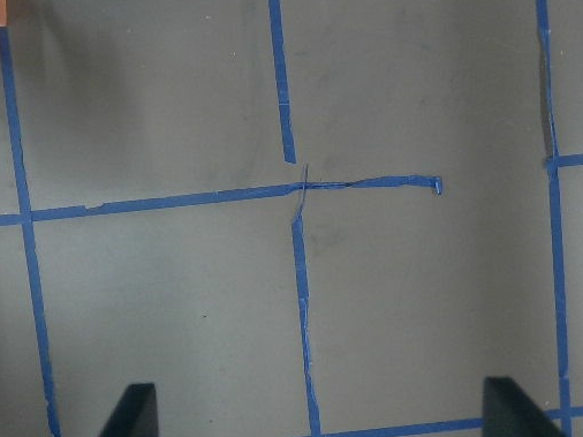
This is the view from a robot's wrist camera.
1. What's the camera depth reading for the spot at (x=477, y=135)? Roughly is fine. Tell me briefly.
Close to 49 cm.
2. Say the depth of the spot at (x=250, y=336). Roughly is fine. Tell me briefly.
It's about 50 cm away.
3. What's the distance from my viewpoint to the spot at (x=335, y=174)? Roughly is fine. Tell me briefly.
About 49 cm from the camera.
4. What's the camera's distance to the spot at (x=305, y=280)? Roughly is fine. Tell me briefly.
It's about 50 cm away.
